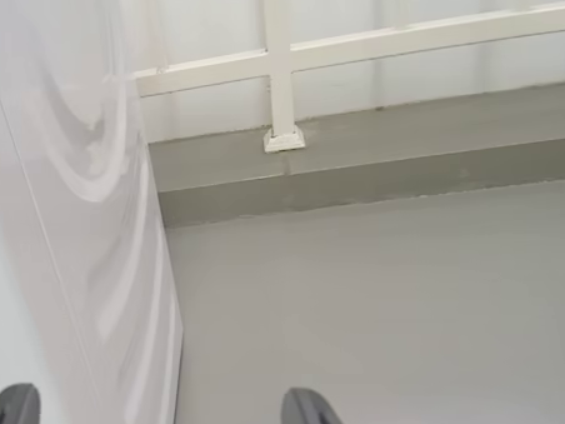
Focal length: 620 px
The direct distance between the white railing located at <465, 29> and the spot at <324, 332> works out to 584 millimetres.
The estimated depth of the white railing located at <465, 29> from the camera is 1117 millimetres.
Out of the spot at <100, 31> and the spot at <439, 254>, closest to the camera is the spot at <100, 31>.
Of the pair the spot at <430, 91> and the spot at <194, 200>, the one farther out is the spot at <430, 91>.
